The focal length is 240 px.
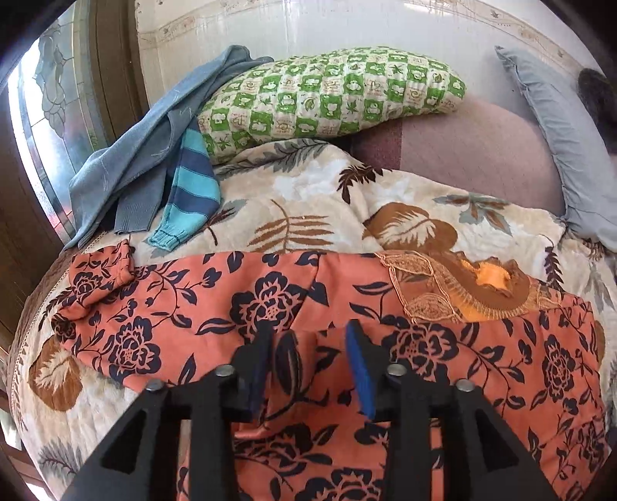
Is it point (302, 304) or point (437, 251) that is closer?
point (302, 304)

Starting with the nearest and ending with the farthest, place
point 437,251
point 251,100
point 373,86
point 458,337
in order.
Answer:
point 458,337, point 437,251, point 373,86, point 251,100

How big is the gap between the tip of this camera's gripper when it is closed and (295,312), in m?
0.068

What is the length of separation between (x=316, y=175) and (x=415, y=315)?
0.271 meters

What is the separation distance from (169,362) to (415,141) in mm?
518

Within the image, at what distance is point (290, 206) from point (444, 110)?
1.148ft

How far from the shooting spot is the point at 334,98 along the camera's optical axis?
0.317 m

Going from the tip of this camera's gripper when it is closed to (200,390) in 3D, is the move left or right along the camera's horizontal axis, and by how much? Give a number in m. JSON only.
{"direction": "left", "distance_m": 0.035}

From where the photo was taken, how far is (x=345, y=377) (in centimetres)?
14.9

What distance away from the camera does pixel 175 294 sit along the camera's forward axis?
214 mm

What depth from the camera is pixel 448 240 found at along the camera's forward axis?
0.280 meters

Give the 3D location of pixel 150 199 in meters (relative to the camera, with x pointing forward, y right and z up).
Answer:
(0.331, -0.271, 0.113)

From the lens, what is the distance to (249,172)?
38.4 centimetres

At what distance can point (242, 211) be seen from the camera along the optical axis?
12.36 inches

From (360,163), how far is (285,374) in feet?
1.238

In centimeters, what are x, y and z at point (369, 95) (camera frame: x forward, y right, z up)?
(31.3, 10.4, 28.5)

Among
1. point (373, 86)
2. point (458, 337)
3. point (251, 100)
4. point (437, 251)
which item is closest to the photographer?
point (458, 337)

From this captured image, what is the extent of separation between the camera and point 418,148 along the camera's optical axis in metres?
0.395

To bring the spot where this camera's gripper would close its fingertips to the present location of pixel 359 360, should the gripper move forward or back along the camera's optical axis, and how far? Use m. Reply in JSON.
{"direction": "back", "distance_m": 0.040}

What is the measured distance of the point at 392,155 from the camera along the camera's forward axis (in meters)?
0.423

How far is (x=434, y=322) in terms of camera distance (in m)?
0.185

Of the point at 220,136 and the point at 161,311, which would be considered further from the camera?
the point at 220,136

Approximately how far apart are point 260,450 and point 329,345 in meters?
0.090

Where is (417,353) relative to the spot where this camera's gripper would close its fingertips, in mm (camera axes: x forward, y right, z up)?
(31, 86, -34)

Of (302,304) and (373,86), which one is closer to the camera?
(302,304)

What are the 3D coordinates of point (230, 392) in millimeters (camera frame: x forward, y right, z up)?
(69, -26, -43)

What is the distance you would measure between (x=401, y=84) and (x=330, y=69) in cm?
13.1
